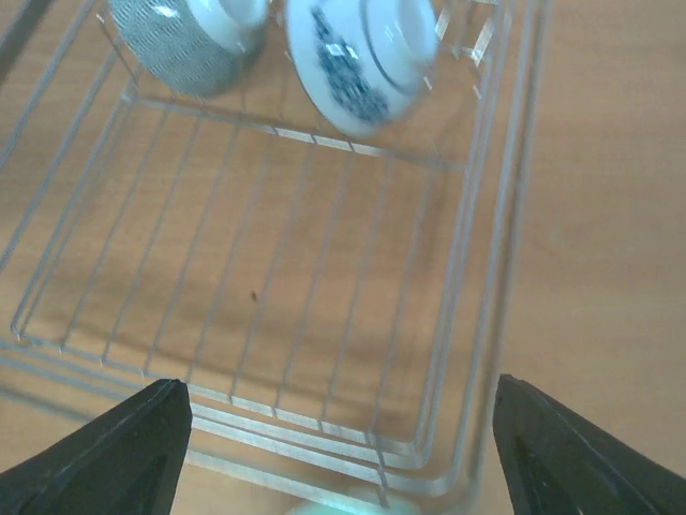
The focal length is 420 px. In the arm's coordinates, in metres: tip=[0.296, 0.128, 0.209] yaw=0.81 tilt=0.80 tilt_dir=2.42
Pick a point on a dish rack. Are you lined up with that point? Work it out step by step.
Dish rack: pixel (255, 256)
Where the gripper would land if lowered straight down: (356, 404)
Error right in the picture ≈ -0.075 m
Error up in the picture ≈ 0.105 m
Picture right, in the arm's axes = (cos(yaw), sin(yaw)) = (cos(0.81), sin(0.81)) = (0.689, 0.724)
Picture up, in the arm's axes = (-sin(yaw), cos(yaw)) = (-0.724, 0.689)
Move = error right × picture right + error up × picture up = -0.075 × (0.689, 0.724) + 0.105 × (-0.724, 0.689) = (-0.128, 0.018) m
New position = tip + move = (0.296, 0.128) + (-0.128, 0.018) = (0.168, 0.146) m
Distance to move = √((-0.128)² + 0.018²) = 0.129 m
Lined up (within 0.02 m)? 0.129 ≥ 0.02, so no
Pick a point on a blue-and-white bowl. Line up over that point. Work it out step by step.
Blue-and-white bowl: pixel (196, 45)
Where the gripper would land if lowered straight down: (356, 404)
Error right in the picture ≈ -0.099 m
Error up in the picture ≈ 0.214 m
Picture right, in the arm's axes = (cos(yaw), sin(yaw)) = (cos(0.81), sin(0.81)) = (0.689, 0.724)
Picture up, in the arm's axes = (-sin(yaw), cos(yaw)) = (-0.724, 0.689)
Move = error right × picture right + error up × picture up = -0.099 × (0.689, 0.724) + 0.214 × (-0.724, 0.689) = (-0.223, 0.076) m
New position = tip + move = (0.296, 0.128) + (-0.223, 0.076) = (0.073, 0.204) m
Distance to move = √((-0.223)² + 0.076²) = 0.236 m
Lined up before moving (within 0.02 m)? 0.236 ≥ 0.02, so no
